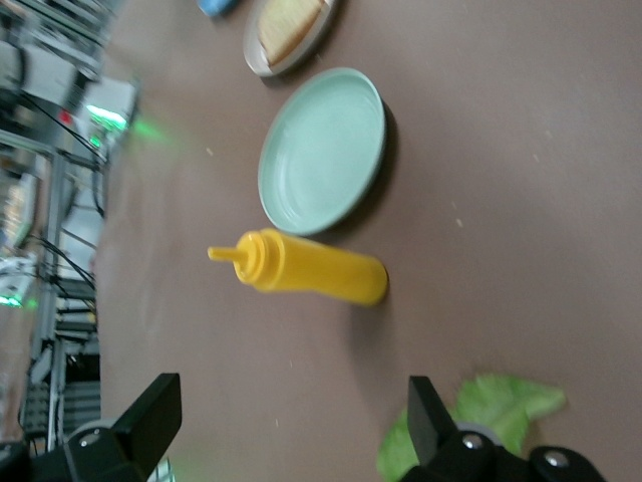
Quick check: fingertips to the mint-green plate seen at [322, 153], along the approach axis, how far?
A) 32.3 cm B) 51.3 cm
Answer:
A) 32.3 cm
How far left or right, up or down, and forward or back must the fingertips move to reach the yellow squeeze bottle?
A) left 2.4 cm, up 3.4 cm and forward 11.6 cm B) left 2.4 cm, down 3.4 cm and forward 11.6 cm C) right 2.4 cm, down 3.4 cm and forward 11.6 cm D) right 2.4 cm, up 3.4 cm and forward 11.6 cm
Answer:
A) left 2.4 cm, up 3.4 cm and forward 11.6 cm
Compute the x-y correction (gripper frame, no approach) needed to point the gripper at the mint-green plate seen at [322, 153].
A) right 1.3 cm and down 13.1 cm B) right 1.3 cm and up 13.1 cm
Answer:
B) right 1.3 cm and up 13.1 cm
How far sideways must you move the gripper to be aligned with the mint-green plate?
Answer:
Right 1.3 cm.
